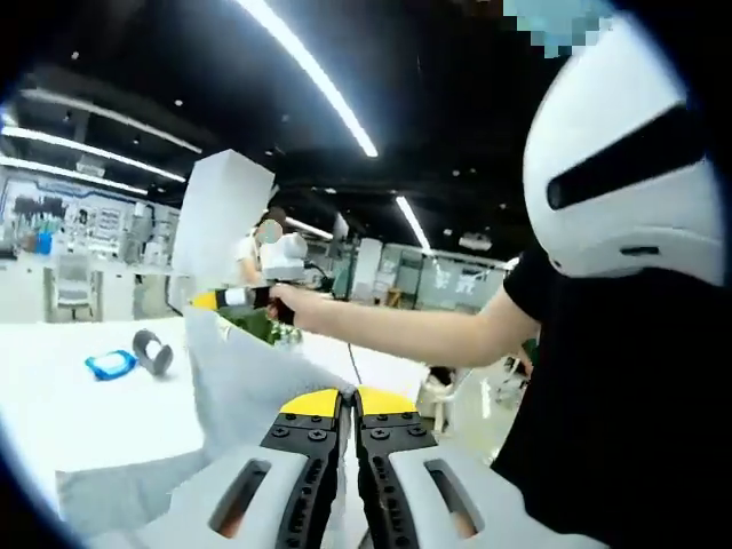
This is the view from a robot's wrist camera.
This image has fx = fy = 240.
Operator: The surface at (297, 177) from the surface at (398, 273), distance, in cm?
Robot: ~316.5 cm
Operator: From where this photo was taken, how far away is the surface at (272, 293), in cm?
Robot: ~33.8 cm
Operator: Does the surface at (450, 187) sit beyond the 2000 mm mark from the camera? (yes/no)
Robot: yes
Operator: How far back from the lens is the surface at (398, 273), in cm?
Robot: ~569.5 cm
